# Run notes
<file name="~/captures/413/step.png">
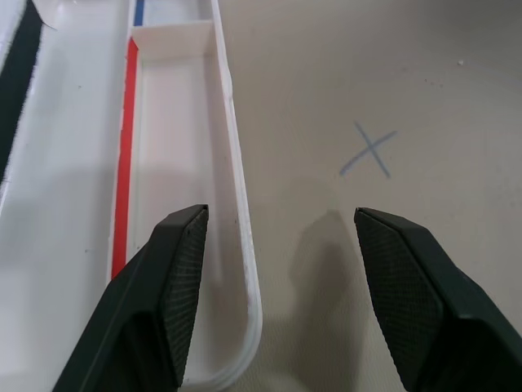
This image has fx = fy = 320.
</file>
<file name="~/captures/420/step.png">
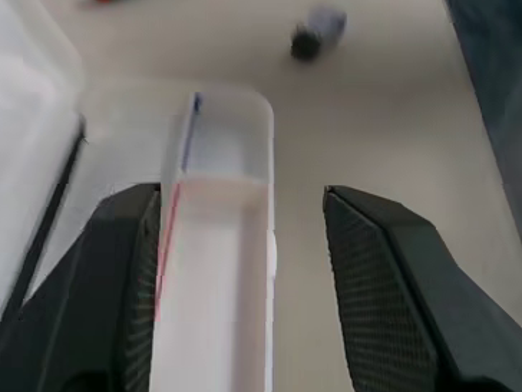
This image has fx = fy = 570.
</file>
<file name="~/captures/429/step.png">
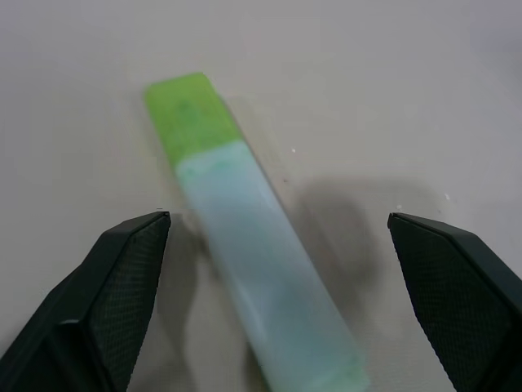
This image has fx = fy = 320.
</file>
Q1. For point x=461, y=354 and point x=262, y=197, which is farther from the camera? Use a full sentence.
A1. Ranking point x=461, y=354 and point x=262, y=197 by depth, the farther comes out as point x=262, y=197.

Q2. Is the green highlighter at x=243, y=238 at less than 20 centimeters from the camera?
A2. yes

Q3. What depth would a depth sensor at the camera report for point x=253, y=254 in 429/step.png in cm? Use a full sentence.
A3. The estimated depth of point x=253, y=254 in 429/step.png from the camera is 8.9 centimeters.

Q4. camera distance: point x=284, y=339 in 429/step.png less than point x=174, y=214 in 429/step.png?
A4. yes

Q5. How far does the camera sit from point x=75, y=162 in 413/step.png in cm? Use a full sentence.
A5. Looking through the camera, point x=75, y=162 in 413/step.png is about 11.9 centimeters away.

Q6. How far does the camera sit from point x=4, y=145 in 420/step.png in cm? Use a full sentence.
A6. The z-distance from the camera to point x=4, y=145 in 420/step.png is 19.7 centimeters.

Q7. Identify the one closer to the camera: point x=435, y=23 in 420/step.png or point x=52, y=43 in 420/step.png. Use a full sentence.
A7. From the camera's viewpoint, the closer of point x=435, y=23 in 420/step.png and point x=52, y=43 in 420/step.png is point x=52, y=43 in 420/step.png.

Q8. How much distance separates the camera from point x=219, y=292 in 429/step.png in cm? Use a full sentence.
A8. Seen from the camera, point x=219, y=292 in 429/step.png lies at a depth of 9.7 centimeters.

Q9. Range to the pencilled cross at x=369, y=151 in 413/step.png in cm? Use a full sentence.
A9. In camera coordinates, the pencilled cross at x=369, y=151 in 413/step.png has a depth of 12.5 centimeters.

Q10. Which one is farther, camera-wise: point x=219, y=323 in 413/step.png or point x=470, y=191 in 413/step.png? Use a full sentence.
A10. Out of point x=219, y=323 in 413/step.png and point x=470, y=191 in 413/step.png, the one further from the camera is point x=470, y=191 in 413/step.png.

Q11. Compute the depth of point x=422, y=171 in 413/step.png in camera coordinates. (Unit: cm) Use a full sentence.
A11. The camera sees point x=422, y=171 in 413/step.png at a depth of 12.1 centimeters.

